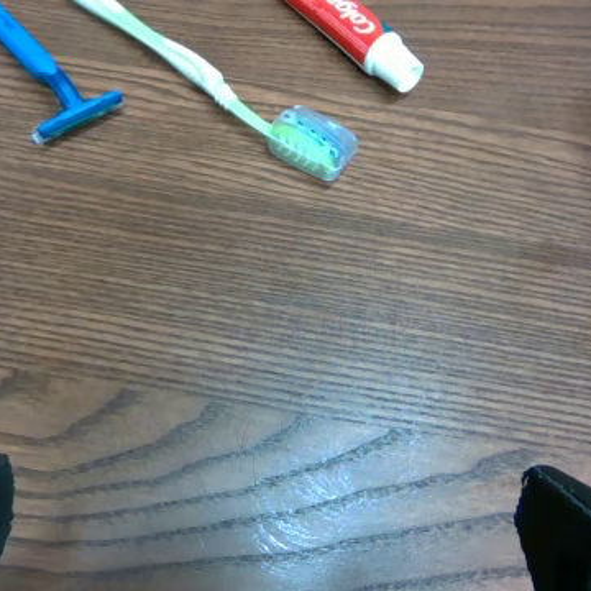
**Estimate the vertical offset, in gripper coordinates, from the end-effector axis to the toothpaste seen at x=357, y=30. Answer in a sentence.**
The up/down move of the end effector in its own frame that lines it up with the toothpaste seen at x=357, y=30 is 7.5 cm up.

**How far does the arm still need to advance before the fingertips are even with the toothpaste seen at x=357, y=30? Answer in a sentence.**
The forward distance from the fingertips along the approach axis to the toothpaste seen at x=357, y=30 is 22.2 cm.

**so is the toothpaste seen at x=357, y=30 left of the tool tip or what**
no

